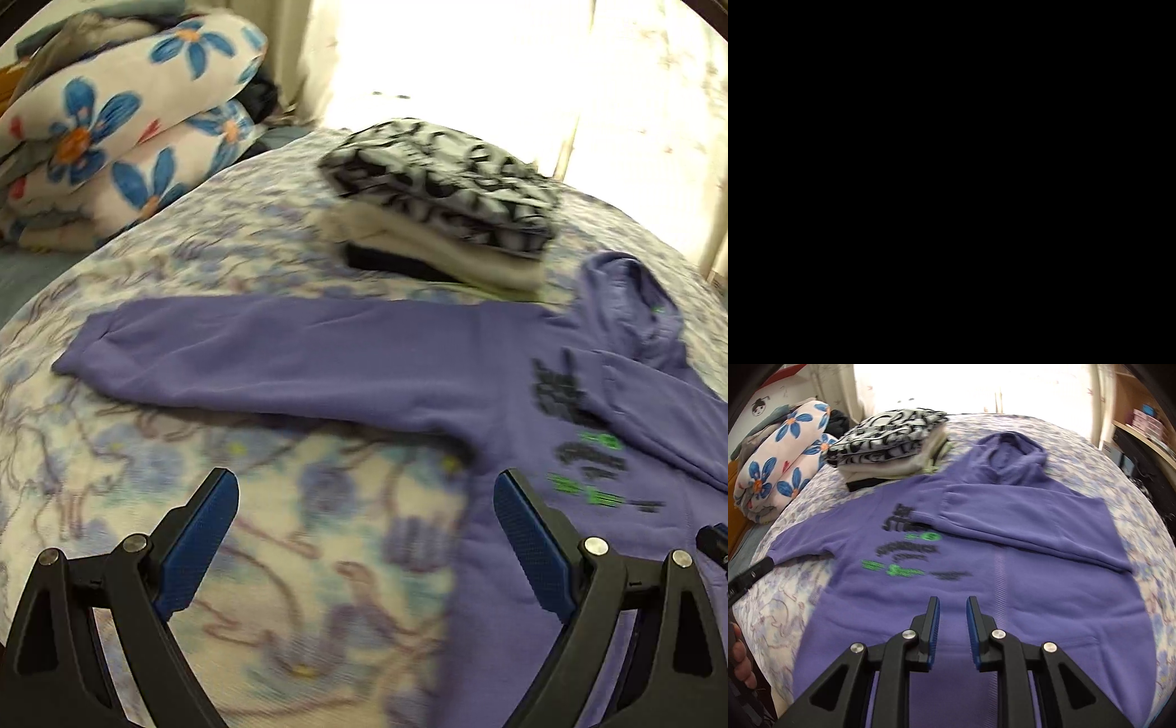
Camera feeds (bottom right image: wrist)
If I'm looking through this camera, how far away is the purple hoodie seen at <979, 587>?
19 centimetres
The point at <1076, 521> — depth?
24 centimetres
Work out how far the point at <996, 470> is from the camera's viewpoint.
33 centimetres
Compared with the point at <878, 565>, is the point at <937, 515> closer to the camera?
no
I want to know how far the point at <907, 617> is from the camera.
17 centimetres
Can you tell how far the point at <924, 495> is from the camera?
30 centimetres
